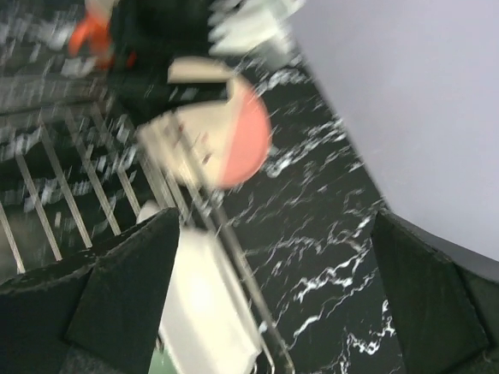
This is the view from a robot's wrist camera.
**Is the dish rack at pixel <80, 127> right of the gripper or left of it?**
Pretty sure it's left.

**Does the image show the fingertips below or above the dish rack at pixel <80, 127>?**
The fingertips appear below the dish rack at pixel <80, 127> in the image.

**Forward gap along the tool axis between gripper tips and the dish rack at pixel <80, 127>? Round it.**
That'd be 24 centimetres.

